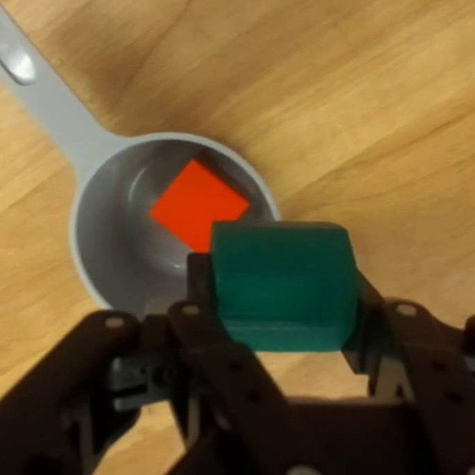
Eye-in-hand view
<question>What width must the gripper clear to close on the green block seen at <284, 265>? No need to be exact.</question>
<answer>4 centimetres</answer>
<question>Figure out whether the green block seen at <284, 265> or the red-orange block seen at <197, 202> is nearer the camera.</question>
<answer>the green block</answer>
